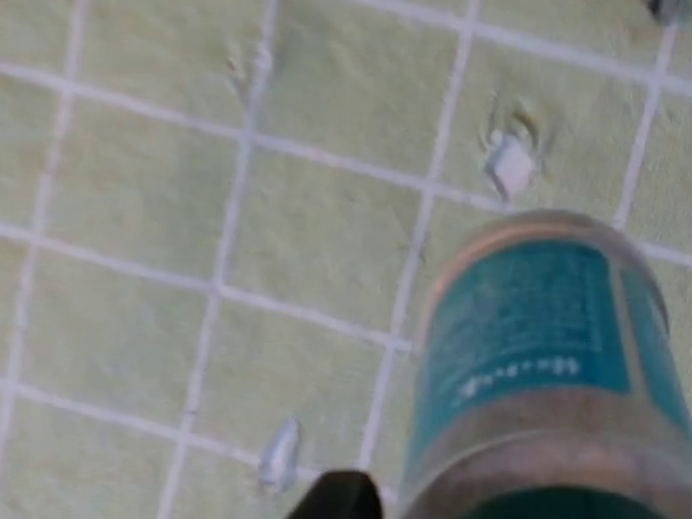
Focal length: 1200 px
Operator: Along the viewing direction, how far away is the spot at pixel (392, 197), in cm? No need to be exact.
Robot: roughly 31 cm
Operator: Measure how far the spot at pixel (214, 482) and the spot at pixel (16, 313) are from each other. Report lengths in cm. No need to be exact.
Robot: roughly 7 cm
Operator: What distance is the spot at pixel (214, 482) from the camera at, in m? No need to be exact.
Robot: roughly 0.33 m
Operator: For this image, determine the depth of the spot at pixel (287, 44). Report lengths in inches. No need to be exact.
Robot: roughly 12 in
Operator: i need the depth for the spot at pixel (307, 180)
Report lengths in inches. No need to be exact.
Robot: roughly 12 in
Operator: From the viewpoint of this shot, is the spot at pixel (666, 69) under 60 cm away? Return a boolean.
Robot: true
